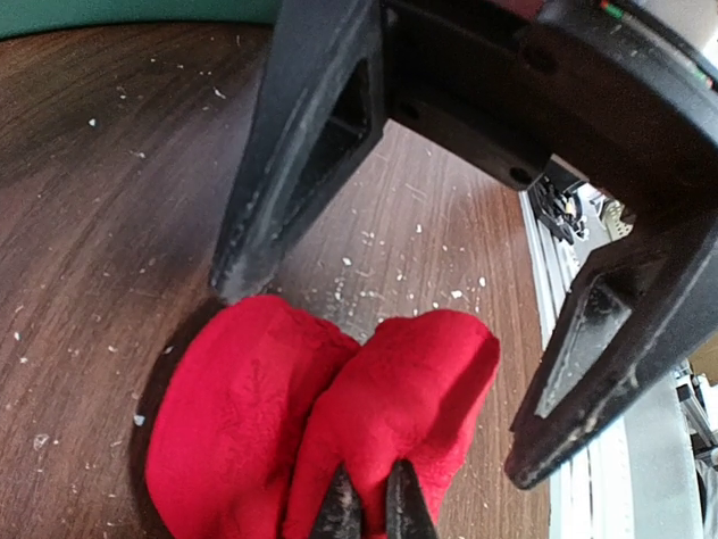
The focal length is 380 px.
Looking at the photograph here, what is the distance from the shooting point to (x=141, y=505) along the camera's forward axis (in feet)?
0.24

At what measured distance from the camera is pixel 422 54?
8.9cm

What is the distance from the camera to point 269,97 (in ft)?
0.22

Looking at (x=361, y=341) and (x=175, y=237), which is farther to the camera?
(x=361, y=341)

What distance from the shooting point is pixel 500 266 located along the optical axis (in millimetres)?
246

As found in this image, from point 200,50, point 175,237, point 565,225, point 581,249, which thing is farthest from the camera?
point 581,249

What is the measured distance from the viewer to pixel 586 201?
59.4 cm

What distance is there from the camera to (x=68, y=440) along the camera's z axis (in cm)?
6.9

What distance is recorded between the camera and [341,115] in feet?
0.34

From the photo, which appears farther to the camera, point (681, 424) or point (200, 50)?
point (681, 424)

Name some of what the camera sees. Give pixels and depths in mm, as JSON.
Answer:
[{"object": "red sock", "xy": [256, 419], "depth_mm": 91}]

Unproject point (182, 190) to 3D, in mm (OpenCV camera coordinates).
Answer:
(-64, -29, 126)

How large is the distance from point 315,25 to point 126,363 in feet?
0.31

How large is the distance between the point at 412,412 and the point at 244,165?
6.6cm

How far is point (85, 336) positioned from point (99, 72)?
4.56 inches

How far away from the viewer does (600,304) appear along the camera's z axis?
0.303 ft

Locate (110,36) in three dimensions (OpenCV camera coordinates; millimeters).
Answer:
(-120, -113, 135)

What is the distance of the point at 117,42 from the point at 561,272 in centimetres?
37.2
